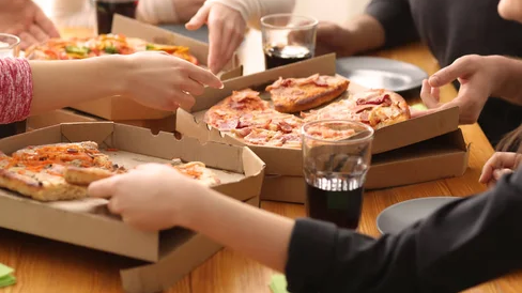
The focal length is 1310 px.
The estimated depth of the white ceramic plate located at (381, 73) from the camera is 2.13 m.
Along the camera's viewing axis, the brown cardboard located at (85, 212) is 1.47 m out.
